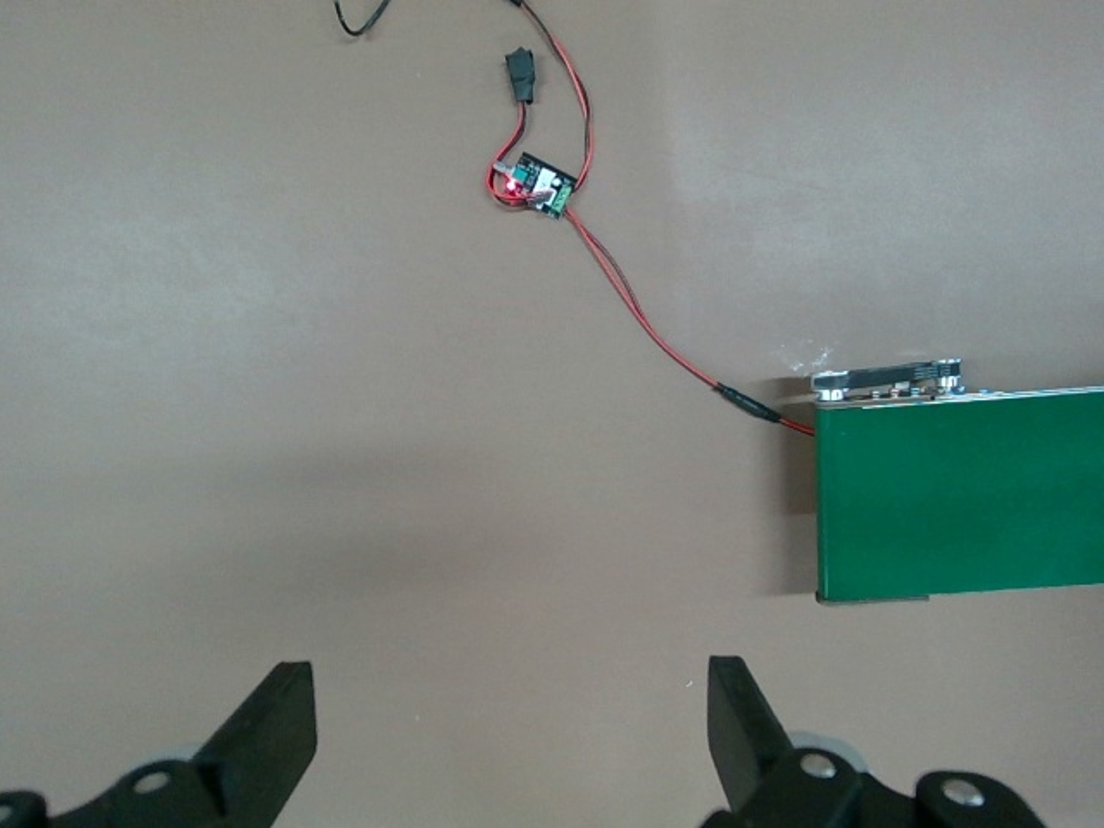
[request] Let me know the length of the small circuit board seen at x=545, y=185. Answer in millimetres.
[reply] approx. 50 millimeters
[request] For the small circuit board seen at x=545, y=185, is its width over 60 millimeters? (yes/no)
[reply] no
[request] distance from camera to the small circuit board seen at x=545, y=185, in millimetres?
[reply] approx. 529 millimeters
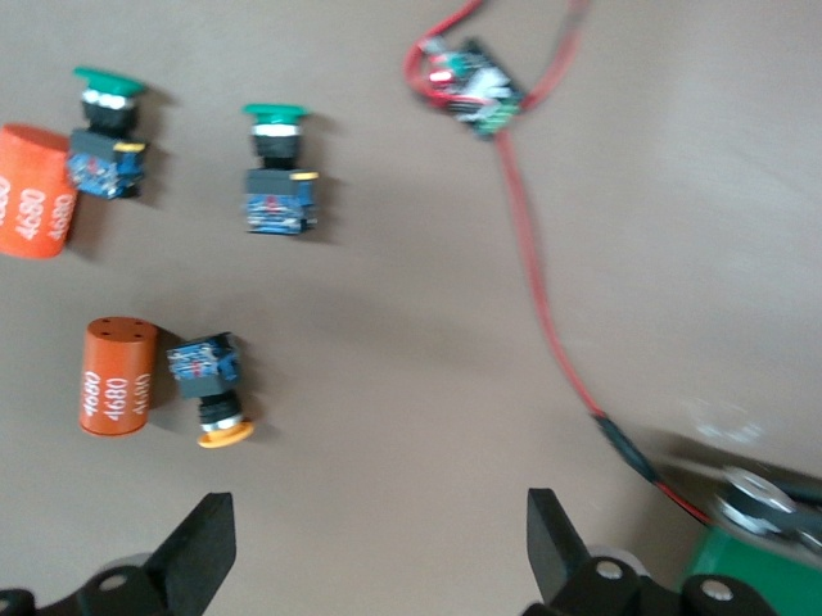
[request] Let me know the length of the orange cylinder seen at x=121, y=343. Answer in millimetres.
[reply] approx. 87 millimeters
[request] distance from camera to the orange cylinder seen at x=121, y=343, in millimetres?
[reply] approx. 344 millimeters
